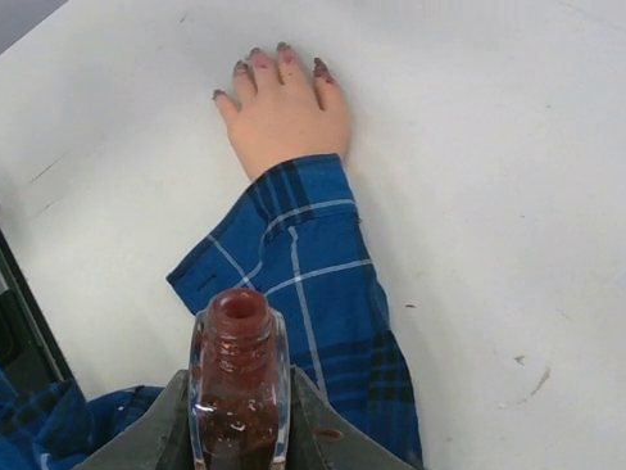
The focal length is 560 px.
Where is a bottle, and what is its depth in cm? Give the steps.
Position in the image: (237, 391)
Edges: (189, 394), (289, 394)
Apparent size = 289 − 189 = 100 px
Actual size ≈ 2.0 cm
Distance = focal length × actual size / apparent size = 560 × 2.0 / 100 = 11.2 cm
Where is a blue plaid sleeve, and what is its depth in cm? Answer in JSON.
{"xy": [282, 249], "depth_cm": 33.0}
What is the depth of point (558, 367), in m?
0.302
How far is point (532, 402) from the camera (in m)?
0.299
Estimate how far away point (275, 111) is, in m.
0.391
